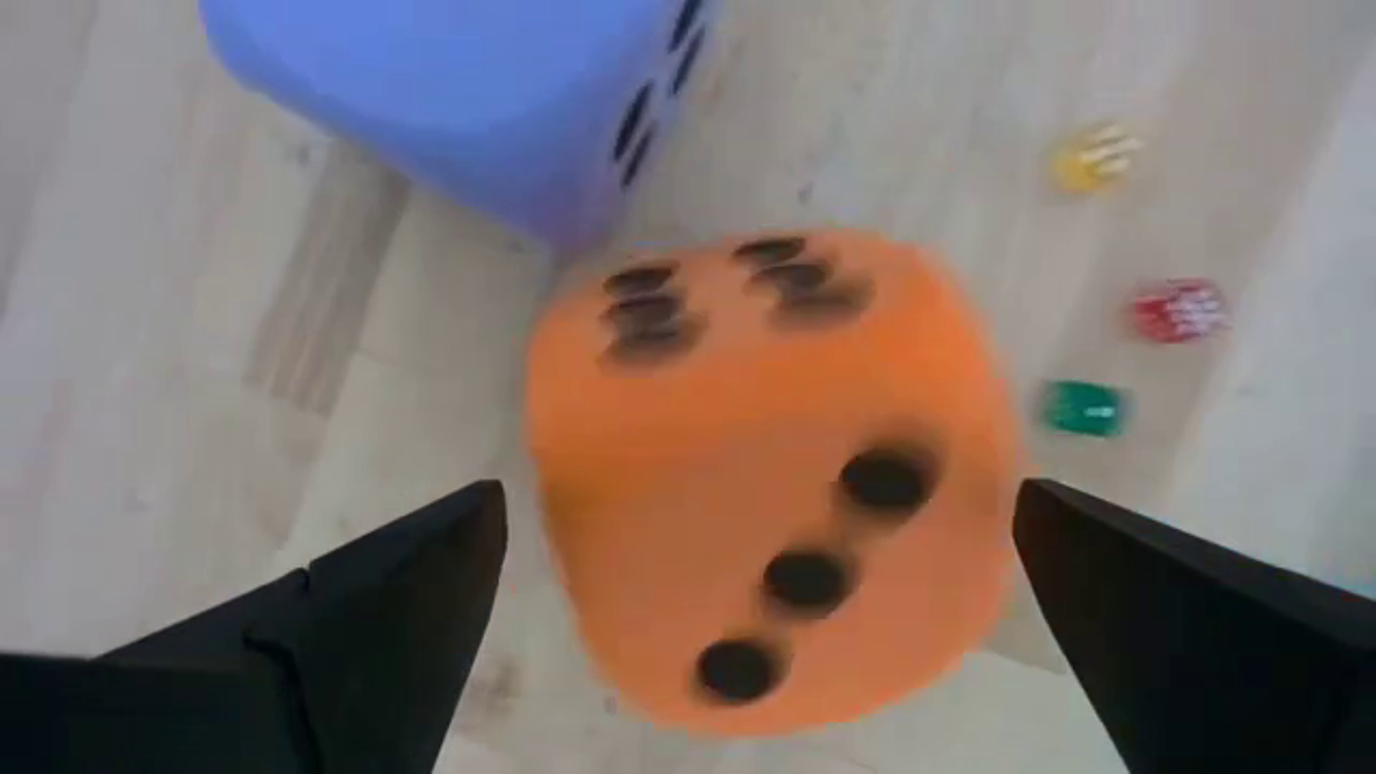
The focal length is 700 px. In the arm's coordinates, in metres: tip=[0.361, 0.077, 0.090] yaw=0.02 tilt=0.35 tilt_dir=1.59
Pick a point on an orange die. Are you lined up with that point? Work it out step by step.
Orange die: at (772, 478)
Where the gripper would land: (761, 504)
Error right in the image ≈ 0.001 m
Error up in the image ≈ 0.005 m
Image right, in the arm's axes = (cos(yaw), sin(yaw)) = (cos(0.02), sin(0.02)) = (1.000, 0.020)
Image up, in the arm's axes = (-sin(yaw), cos(yaw)) = (-0.020, 1.000)
Move = error right × image right + error up × image up = 0.001 × (1.000, 0.020) + 0.005 × (-0.020, 1.000) = (0.001, 0.005) m
Target = tip + move = (0.361, 0.077) + (0.001, 0.005) = (0.362, 0.082) m
Distance to move = √(0.001² + 0.005²) = 0.005 m
Lined up (within 0.02 m)? 0.005 < 0.02, so yes
